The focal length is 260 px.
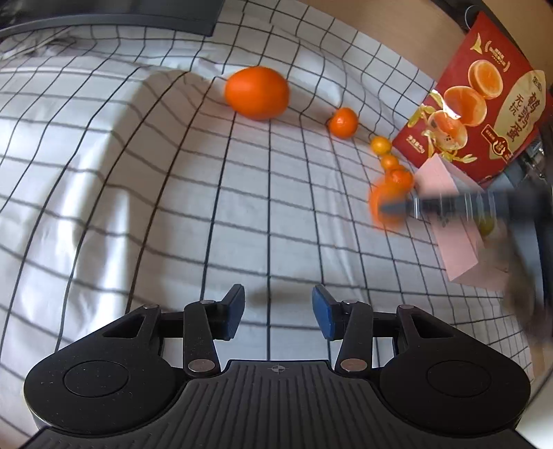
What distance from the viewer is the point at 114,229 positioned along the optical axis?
15.4cm

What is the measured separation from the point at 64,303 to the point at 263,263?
150 millimetres

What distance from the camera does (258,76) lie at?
0.266 meters

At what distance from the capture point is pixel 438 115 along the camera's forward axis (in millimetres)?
372

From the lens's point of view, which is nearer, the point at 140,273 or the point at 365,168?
the point at 140,273

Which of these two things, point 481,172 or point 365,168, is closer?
point 365,168

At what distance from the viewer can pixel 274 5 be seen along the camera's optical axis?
302mm

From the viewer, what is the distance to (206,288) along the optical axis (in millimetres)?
170

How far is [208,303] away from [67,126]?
20.4 centimetres

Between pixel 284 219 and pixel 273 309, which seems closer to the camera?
pixel 273 309

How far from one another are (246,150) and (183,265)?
15.1 centimetres

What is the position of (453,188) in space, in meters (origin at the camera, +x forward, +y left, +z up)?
(0.310, -0.256, 0.058)

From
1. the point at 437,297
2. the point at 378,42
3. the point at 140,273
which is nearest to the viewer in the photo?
the point at 140,273

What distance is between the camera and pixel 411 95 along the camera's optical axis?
416 mm

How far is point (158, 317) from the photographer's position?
8.2cm

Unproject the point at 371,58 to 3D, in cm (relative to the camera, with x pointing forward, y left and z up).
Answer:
(36.7, -16.9, 30.4)

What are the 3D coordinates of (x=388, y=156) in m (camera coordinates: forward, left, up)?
(0.363, -0.172, 0.110)

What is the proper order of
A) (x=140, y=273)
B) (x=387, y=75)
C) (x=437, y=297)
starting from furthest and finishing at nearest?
1. (x=387, y=75)
2. (x=437, y=297)
3. (x=140, y=273)

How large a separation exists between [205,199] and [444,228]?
315mm

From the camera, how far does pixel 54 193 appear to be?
0.140 m

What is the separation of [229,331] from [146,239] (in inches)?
4.16

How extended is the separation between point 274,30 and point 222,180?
260mm

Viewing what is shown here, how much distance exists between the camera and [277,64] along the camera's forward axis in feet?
1.105
